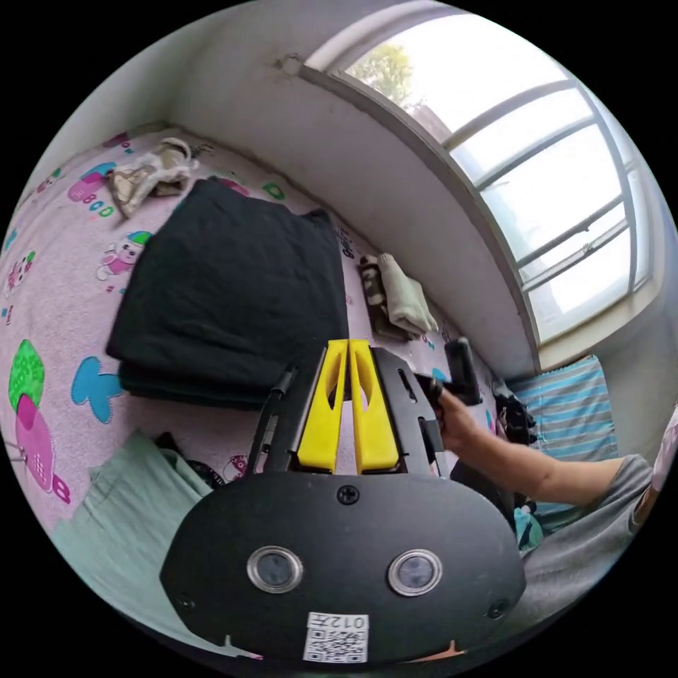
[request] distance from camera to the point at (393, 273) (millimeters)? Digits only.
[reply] 681
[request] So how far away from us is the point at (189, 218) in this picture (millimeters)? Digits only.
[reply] 165
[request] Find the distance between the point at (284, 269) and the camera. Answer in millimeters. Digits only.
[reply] 255
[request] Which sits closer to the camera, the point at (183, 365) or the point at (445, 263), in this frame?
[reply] point at (183, 365)
